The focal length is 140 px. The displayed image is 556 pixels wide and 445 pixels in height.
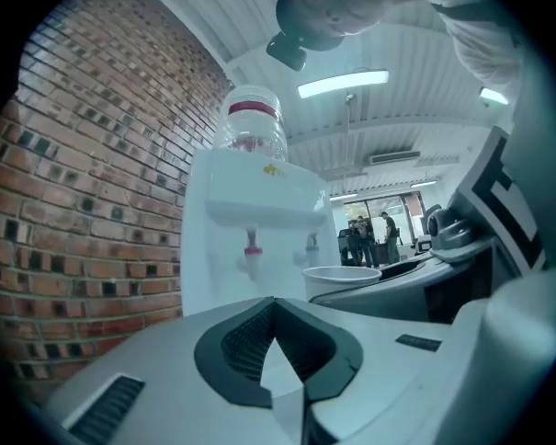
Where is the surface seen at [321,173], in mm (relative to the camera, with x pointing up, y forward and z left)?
(1368, 3624, -1195)

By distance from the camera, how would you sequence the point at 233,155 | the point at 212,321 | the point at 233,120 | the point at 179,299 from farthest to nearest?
the point at 179,299, the point at 233,120, the point at 233,155, the point at 212,321

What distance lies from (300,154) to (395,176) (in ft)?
11.61

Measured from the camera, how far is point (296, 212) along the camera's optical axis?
24.9cm

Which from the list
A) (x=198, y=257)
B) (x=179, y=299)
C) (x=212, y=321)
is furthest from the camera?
(x=179, y=299)

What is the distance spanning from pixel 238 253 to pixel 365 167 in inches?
153.87

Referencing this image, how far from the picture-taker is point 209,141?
75.9 cm

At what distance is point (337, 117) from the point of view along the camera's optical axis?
2046mm

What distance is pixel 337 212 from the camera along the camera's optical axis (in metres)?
4.57

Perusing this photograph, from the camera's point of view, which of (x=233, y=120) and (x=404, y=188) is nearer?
(x=233, y=120)

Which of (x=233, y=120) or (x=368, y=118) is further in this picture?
(x=368, y=118)

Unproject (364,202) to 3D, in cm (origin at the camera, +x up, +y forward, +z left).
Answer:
(72.6, 453.3, -313.9)

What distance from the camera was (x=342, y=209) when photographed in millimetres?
4559

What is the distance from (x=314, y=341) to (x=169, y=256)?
605 millimetres

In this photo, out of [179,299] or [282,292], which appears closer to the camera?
[282,292]

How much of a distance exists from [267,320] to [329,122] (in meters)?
3.00

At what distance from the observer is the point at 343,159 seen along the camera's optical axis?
3168 mm

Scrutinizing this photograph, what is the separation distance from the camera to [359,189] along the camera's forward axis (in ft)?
15.25

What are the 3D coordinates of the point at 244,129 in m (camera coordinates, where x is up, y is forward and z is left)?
(0.245, 0.317, 0.086)

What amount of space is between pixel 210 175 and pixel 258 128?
0.764 feet

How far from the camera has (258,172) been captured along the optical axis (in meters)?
0.23

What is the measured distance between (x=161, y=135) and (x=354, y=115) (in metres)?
2.90

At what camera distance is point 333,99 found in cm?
171.5
